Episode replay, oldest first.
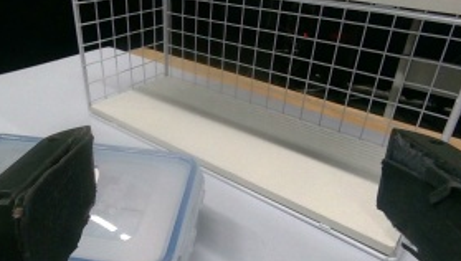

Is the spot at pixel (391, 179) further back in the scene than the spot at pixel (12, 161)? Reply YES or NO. NO.
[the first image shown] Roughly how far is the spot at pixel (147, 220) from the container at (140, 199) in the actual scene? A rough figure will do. 2cm.
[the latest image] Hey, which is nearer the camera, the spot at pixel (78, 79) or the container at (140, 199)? The container at (140, 199).
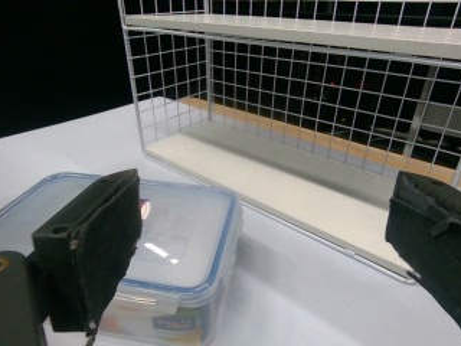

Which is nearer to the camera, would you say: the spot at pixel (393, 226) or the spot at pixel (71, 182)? The spot at pixel (393, 226).
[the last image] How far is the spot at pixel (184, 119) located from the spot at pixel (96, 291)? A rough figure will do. 59cm.
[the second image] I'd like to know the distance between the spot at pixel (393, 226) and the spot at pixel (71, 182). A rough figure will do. 29cm.
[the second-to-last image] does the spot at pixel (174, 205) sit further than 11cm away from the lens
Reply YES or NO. YES.
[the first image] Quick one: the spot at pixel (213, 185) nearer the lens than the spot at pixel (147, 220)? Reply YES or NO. NO.
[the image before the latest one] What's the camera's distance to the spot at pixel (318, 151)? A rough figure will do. 41cm.
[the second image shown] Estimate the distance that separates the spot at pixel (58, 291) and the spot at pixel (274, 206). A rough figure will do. 31cm.
